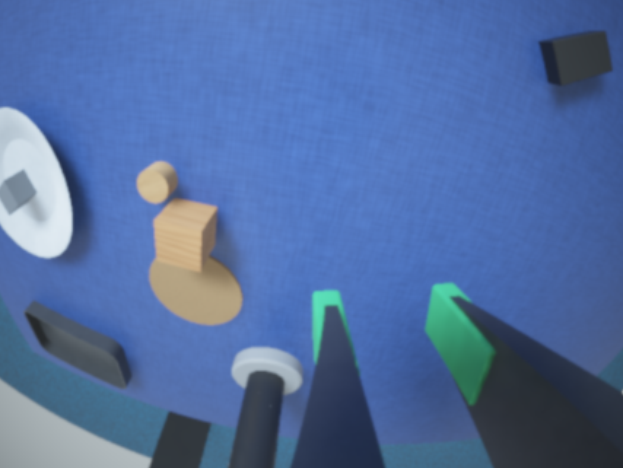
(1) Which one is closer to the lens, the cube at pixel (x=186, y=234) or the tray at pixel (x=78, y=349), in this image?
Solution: the cube
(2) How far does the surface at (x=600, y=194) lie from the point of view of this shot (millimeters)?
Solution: 223 millimeters
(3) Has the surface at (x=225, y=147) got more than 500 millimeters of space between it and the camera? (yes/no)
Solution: no
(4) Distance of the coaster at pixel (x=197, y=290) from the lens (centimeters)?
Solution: 29.8 centimeters
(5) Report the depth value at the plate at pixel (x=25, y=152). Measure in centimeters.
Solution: 21.7 centimeters
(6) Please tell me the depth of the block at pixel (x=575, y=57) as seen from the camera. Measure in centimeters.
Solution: 14.7 centimeters
